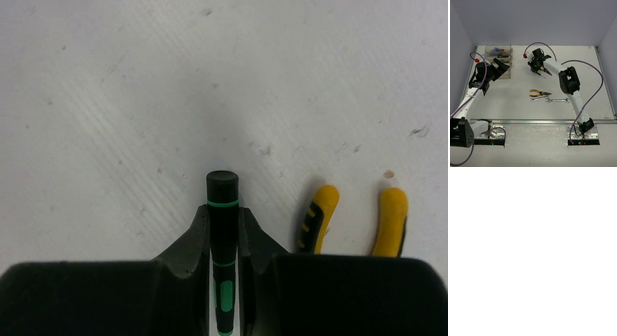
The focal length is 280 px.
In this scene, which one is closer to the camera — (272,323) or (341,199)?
(272,323)

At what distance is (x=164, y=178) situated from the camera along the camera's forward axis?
14.6cm

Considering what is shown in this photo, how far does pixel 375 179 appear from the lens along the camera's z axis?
0.151 meters

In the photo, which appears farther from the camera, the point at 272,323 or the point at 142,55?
the point at 142,55

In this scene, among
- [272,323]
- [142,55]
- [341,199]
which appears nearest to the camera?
[272,323]

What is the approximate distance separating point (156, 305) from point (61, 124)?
0.131 metres

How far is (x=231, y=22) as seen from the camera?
130mm

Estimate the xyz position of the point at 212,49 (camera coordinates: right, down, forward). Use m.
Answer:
(-0.007, -0.058, 0.133)

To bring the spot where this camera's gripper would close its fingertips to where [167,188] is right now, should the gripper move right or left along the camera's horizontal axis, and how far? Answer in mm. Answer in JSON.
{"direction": "left", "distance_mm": 30}

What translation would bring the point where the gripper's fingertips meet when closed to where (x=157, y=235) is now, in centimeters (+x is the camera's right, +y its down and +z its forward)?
(-3.7, 1.3, 0.4)

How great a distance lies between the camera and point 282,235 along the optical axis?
15.6 centimetres

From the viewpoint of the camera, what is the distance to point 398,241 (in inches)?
5.79

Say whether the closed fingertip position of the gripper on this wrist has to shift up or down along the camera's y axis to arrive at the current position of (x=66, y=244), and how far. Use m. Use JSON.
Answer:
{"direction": "down", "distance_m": 0.018}

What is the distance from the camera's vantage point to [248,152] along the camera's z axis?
14.5cm

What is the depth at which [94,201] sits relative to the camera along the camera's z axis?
147 millimetres

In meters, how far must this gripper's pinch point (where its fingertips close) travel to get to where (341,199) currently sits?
0.066

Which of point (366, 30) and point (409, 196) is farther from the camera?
point (409, 196)

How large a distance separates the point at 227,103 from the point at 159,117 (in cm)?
3.5

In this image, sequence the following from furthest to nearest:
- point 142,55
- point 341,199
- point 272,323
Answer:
point 341,199, point 142,55, point 272,323

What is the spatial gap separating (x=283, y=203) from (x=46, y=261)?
0.451 ft

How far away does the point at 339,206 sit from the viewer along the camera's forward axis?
6.04 inches

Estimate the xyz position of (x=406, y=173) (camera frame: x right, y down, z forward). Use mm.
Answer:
(99, 2, 151)

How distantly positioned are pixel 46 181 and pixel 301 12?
155mm

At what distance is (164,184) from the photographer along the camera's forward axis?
0.147m

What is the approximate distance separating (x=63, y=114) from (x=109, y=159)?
0.101 feet

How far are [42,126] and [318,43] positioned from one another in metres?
0.144

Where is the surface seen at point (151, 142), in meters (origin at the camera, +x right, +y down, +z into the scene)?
(-0.039, -0.014, 0.142)
